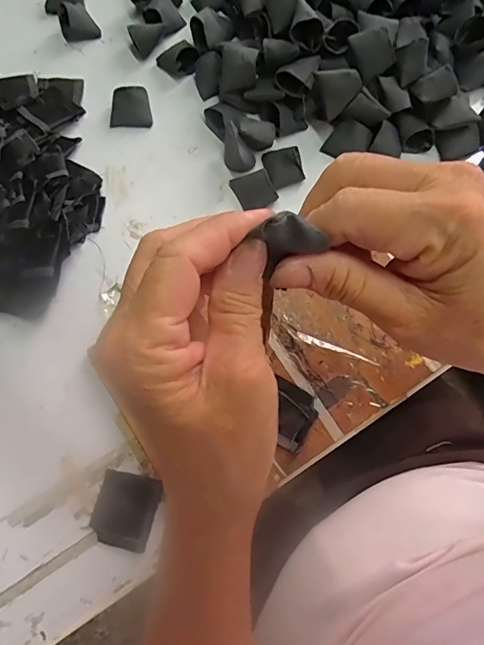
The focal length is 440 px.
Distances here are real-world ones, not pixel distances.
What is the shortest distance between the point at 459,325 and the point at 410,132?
35.2 centimetres

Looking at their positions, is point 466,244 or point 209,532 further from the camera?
point 209,532

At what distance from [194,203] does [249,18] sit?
192 mm

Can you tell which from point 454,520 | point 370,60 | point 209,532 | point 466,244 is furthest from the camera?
point 370,60

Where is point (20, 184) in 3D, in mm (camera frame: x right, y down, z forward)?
(-191, -119, 380)

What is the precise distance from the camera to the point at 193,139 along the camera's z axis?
45.4cm

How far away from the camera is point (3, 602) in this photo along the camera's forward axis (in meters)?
0.336

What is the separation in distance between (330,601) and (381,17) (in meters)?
0.507

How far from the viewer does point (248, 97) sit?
43.9cm

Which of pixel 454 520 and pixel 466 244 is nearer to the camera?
pixel 466 244

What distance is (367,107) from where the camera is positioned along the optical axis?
42.0 cm

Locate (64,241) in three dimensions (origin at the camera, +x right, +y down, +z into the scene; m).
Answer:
(-0.156, -0.071, 0.388)

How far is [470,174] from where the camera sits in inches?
6.02

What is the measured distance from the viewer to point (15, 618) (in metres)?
0.332

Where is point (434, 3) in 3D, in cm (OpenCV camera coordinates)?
(19.4, -32.1, 44.4)

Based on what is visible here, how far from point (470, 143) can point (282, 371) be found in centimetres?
30.5

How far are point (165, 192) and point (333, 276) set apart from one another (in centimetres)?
31.1

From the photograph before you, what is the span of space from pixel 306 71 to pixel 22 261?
0.310 m

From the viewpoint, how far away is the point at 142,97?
0.443 meters

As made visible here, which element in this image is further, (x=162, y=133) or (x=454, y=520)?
(x=162, y=133)

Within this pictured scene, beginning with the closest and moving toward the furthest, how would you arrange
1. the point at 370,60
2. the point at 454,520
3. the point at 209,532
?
the point at 209,532, the point at 454,520, the point at 370,60

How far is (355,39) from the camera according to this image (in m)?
0.409

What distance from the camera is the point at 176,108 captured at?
18.24 inches
